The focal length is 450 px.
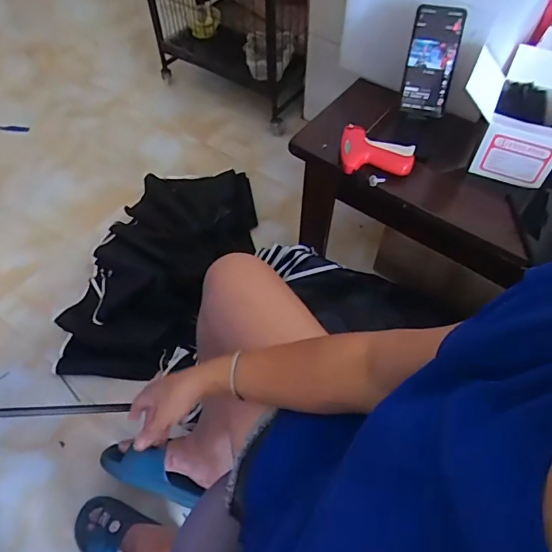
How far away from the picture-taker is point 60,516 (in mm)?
865

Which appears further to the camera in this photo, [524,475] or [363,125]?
[363,125]

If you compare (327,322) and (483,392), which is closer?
(483,392)

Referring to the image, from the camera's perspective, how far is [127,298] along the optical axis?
3.317 ft

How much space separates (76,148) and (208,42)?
56.2 centimetres

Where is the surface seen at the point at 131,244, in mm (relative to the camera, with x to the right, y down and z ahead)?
(-342, -73, 1054)

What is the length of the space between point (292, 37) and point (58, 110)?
85.5 centimetres

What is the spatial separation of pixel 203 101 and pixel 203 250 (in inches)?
30.40

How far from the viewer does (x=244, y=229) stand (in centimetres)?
125.1

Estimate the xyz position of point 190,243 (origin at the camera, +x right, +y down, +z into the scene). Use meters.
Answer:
(-0.216, -0.082, 1.131)

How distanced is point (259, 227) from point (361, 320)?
0.454 metres

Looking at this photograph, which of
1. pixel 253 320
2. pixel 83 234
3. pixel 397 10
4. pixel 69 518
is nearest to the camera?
pixel 253 320

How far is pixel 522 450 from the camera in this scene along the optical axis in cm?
20.8

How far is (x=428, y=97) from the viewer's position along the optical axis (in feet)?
2.283

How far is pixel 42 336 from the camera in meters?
1.089

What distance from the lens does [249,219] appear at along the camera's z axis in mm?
1268

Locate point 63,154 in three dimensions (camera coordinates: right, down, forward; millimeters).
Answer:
(-715, -410, 1500)

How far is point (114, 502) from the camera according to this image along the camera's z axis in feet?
2.870

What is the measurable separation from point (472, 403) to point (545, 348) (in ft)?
0.162

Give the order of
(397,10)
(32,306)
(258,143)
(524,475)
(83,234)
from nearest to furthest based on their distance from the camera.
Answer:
(524,475)
(397,10)
(32,306)
(83,234)
(258,143)

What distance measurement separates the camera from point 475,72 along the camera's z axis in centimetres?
68.1

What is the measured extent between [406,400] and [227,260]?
1.316ft
